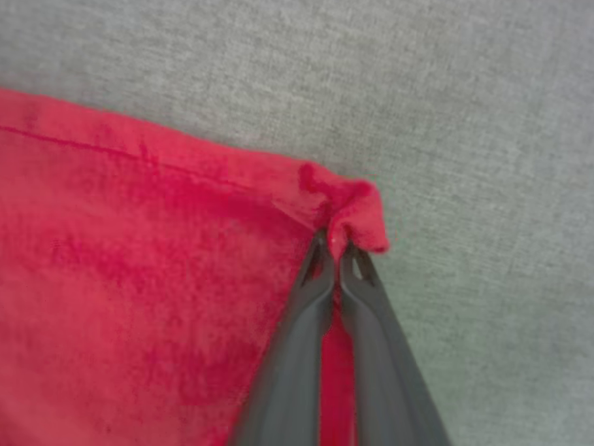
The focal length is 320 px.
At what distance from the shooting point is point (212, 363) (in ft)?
0.321

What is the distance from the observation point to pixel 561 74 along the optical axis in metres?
0.096

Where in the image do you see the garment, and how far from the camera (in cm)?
(110, 248), 9.2 cm

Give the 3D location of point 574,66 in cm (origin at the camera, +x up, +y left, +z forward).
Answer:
(5.3, -9.3, 9.5)

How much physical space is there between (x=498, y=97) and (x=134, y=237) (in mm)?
118

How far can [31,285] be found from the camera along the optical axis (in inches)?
3.65

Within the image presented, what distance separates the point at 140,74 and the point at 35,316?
0.073m

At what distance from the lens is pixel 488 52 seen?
3.71 inches

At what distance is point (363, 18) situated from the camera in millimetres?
93

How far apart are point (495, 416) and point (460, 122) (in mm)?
108

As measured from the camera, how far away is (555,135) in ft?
0.320

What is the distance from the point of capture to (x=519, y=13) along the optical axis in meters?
0.093

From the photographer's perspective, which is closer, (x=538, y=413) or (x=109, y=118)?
(x=109, y=118)

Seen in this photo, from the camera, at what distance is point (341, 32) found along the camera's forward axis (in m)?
0.093

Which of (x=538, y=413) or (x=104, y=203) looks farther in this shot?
(x=538, y=413)

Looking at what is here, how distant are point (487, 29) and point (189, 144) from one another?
9.8cm

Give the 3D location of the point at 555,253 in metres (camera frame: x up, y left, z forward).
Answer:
(-0.011, -0.091, 0.103)
